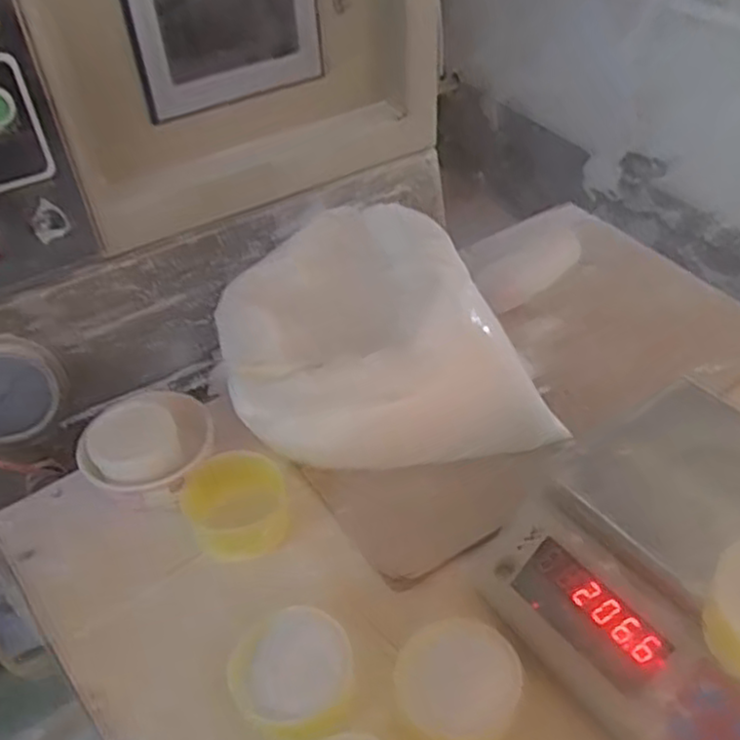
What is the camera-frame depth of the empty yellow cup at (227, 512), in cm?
66.9
